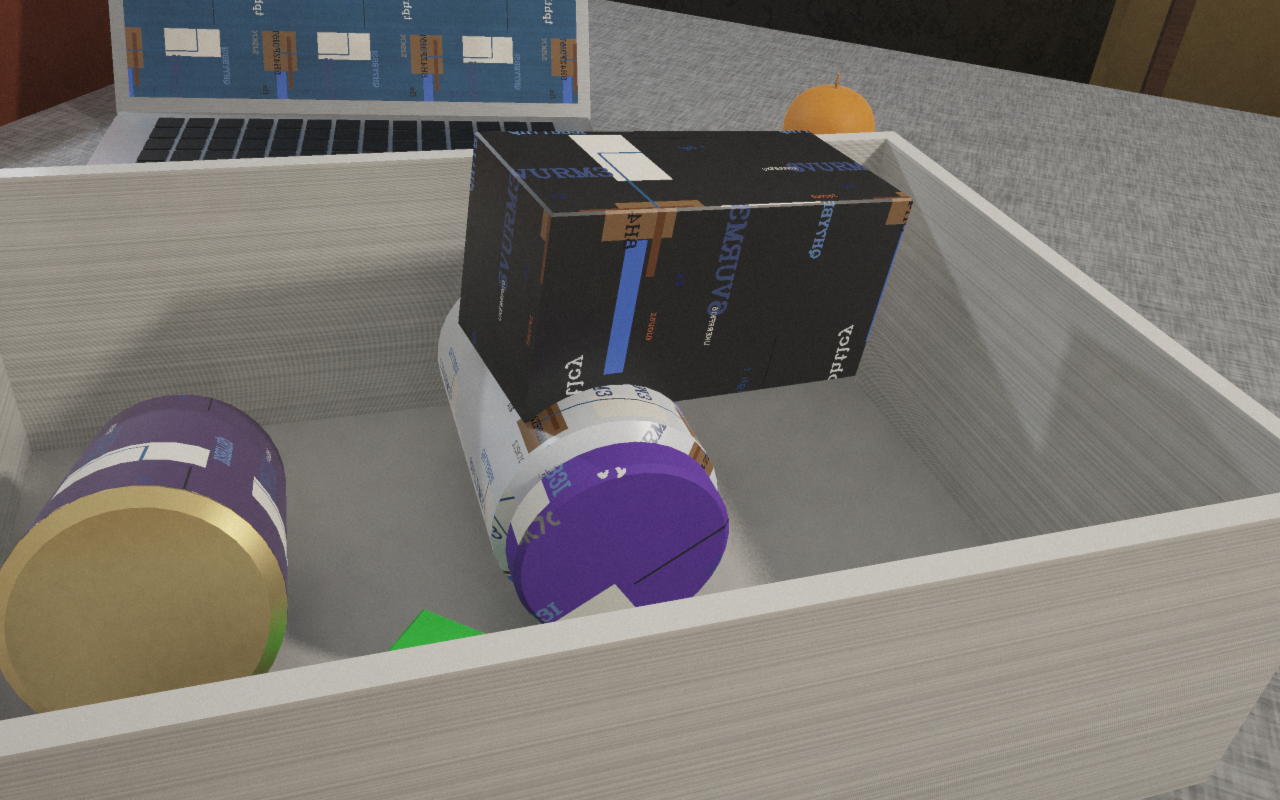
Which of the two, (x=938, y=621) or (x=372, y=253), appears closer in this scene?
(x=938, y=621)

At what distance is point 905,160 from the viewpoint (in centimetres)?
45.0

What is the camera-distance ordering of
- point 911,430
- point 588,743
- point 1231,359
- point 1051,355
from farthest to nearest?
1. point 1231,359
2. point 911,430
3. point 1051,355
4. point 588,743

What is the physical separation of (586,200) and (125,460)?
0.14m

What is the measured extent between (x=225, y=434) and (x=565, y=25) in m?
0.52

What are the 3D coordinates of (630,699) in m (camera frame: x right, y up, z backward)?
(-0.002, -0.064, -0.222)

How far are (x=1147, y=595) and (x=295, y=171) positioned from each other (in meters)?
0.32

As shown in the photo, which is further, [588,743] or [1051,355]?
[1051,355]

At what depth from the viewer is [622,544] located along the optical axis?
1.049 ft

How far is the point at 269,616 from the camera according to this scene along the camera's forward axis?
10.24 inches

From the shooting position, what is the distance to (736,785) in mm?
254

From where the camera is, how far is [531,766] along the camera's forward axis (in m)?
0.23

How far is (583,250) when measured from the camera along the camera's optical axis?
301 millimetres

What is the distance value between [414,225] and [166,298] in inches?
3.88

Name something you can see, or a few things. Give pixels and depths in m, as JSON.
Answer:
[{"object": "box", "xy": [671, 261], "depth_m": 0.318}, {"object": "can", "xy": [151, 561], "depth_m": 0.248}]

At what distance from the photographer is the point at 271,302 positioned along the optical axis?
0.42m

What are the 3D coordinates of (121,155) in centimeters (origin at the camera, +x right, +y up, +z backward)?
(-31.9, 15.1, -64.4)

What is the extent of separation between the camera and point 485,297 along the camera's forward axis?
34.4 cm
